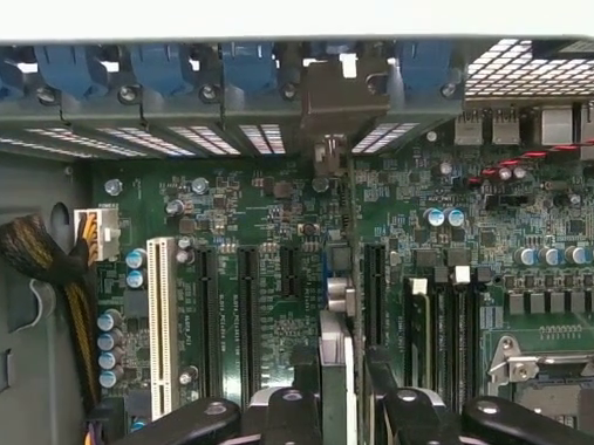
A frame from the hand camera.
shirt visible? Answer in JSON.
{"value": false}

Find any blue clips. Give the pixel, then the depth in meters. Answer in JSON.
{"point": [248, 70], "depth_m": 0.105}

Can the camera see the motherboard right now? Answer in JSON.
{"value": true}

